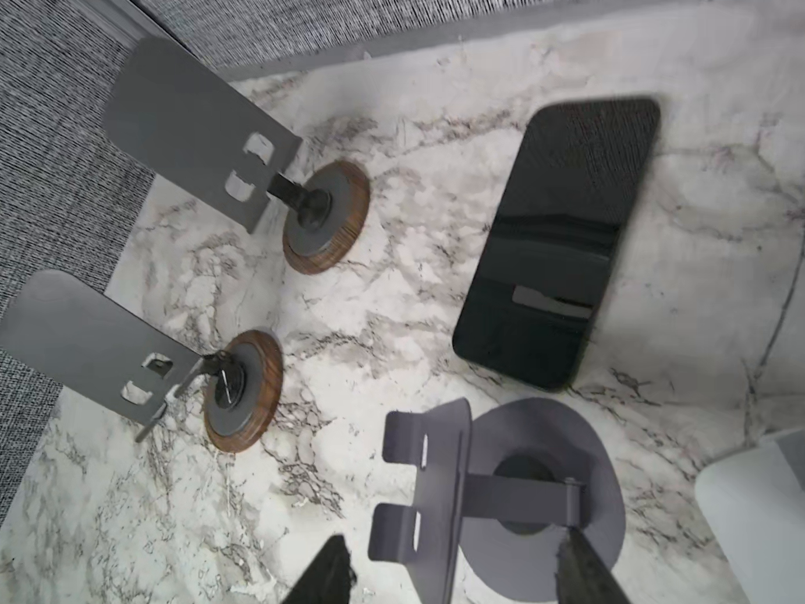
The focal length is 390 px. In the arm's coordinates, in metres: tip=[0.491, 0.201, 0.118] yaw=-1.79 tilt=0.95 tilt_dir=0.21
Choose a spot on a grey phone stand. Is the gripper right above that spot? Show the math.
Grey phone stand: at (549, 484)
Where the gripper would land: (463, 550)
Offset right in the picture ≈ 0.008 m
Offset up in the picture ≈ 0.017 m
Picture right, in the arm's axes = (cos(yaw), sin(yaw)) = (cos(-1.79), sin(-1.79)) = (-0.217, -0.976)
Picture up, in the arm's axes = (-sin(yaw), cos(yaw)) = (0.976, -0.217)
Move = offset right × picture right + offset up × picture up = 0.008 × (-0.217, -0.976) + 0.017 × (0.976, -0.217) = (0.015, -0.011) m
New position = tip + move = (0.491, 0.201) + (0.015, -0.011) = (0.506, 0.190) m
Distance to move = √(0.015² + (-0.011)²) = 0.019 m
Lined up (within 0.02 m)? 0.019 < 0.02, so yes
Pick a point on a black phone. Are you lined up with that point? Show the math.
Black phone: at (542, 278)
Where the gripper would land: (463, 550)
Offset right in the picture ≈ 0.012 m
Offset up in the picture ≈ 0.112 m
Picture right, in the arm's axes = (cos(yaw), sin(yaw)) = (cos(-1.79), sin(-1.79)) = (-0.217, -0.976)
Picture up, in the arm's axes = (-sin(yaw), cos(yaw)) = (0.976, -0.217)
Move = offset right × picture right + offset up × picture up = 0.012 × (-0.217, -0.976) + 0.112 × (0.976, -0.217) = (0.107, -0.036) m
New position = tip + move = (0.491, 0.201) + (0.107, -0.036) = (0.598, 0.165) m
Distance to move = √(0.107² + (-0.036)²) = 0.113 m
Lined up (within 0.02 m)? 0.113 ≥ 0.02, so no
